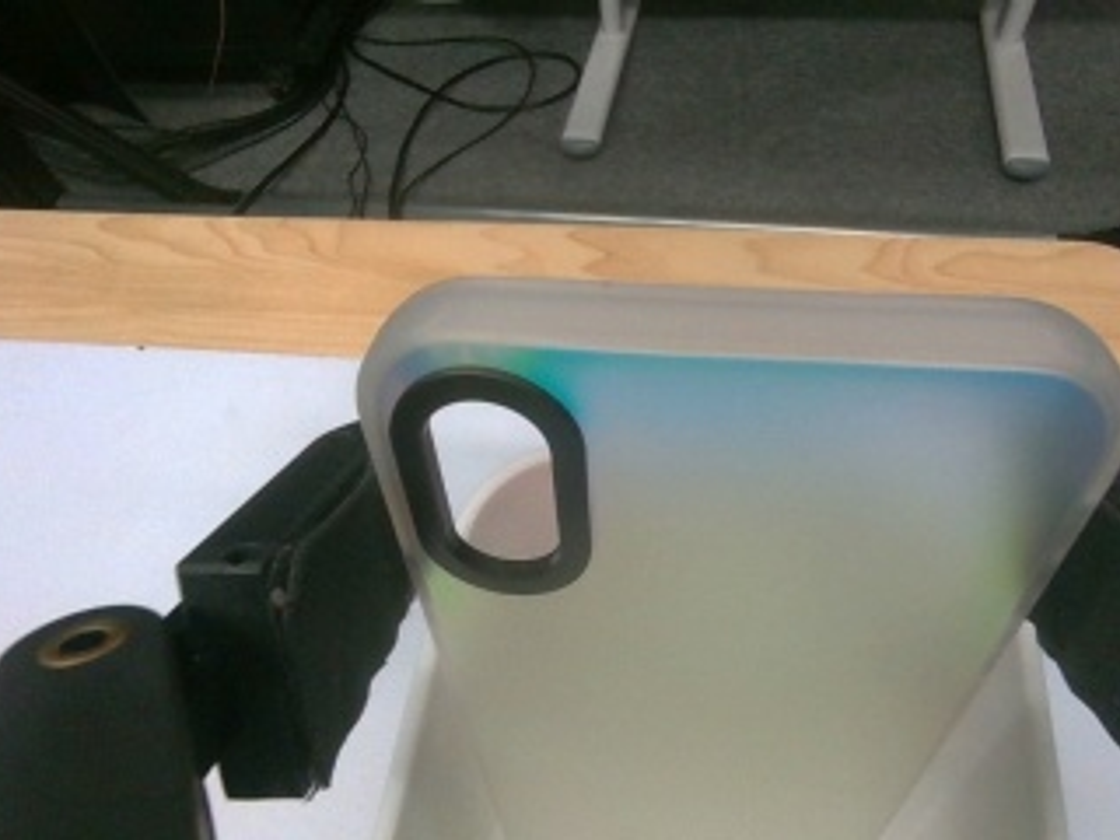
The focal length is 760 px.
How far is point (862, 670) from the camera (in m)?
0.086
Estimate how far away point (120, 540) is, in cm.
24.6
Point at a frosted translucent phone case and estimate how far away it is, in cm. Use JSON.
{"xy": [838, 456], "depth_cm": 6.8}
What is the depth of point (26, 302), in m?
0.338
